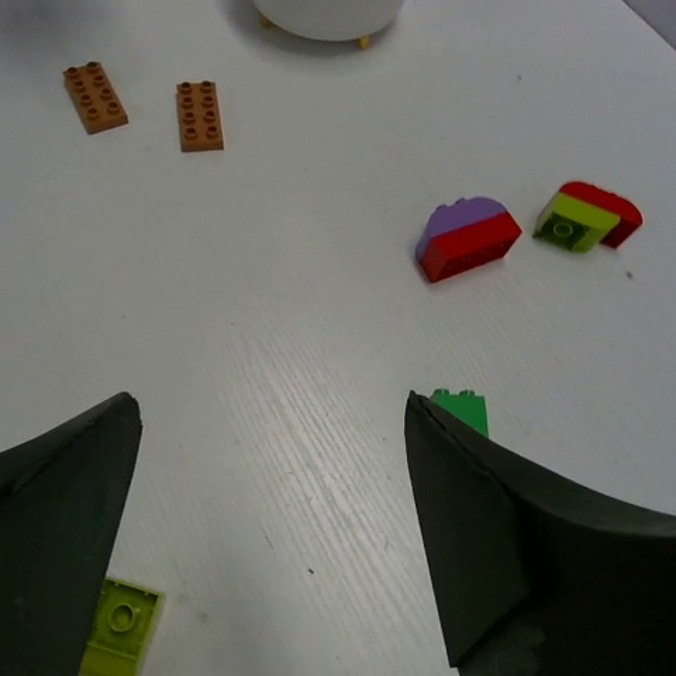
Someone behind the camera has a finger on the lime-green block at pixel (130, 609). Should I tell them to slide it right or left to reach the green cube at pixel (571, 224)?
right
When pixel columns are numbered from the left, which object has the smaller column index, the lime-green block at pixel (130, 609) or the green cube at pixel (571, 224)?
the lime-green block
